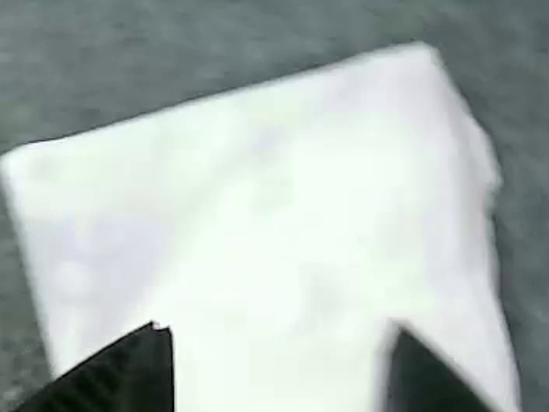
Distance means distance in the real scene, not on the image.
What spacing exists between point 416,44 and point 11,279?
182 millimetres

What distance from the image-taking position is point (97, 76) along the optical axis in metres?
0.275

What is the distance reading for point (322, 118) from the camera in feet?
0.852

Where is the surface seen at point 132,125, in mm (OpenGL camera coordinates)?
(-51, 29, -255)

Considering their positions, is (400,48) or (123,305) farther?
(400,48)

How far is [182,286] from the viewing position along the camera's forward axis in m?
0.255

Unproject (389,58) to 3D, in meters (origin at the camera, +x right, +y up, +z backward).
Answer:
(0.041, 0.053, -0.264)

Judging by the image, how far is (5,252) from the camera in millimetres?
265

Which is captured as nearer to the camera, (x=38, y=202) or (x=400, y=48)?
(x=38, y=202)

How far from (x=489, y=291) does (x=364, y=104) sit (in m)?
0.079

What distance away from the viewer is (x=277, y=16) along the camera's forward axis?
0.283 metres

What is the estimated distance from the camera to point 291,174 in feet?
0.848

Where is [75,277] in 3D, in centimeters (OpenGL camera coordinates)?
(-7.3, -2.6, -25.3)

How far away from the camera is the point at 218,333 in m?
0.255

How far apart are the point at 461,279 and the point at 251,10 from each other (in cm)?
13.0

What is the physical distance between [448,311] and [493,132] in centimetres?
7.9

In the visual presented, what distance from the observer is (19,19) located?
0.898 ft

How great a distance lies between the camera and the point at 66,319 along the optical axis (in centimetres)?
25.4

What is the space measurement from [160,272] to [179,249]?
0.036 ft

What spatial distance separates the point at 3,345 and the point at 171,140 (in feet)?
0.336
